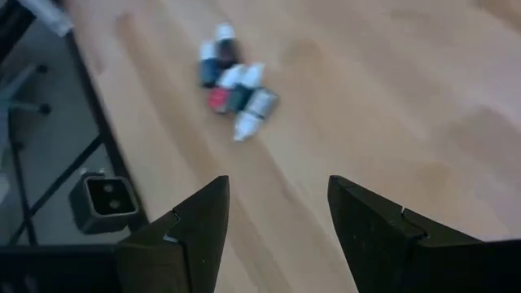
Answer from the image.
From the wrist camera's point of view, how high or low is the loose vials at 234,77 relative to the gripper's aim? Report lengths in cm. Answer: up by 2.9
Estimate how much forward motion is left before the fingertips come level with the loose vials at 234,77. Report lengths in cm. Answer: 14.4
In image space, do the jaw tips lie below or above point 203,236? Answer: above
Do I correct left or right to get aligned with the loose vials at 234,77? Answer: left
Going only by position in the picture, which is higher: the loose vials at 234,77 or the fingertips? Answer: the loose vials at 234,77
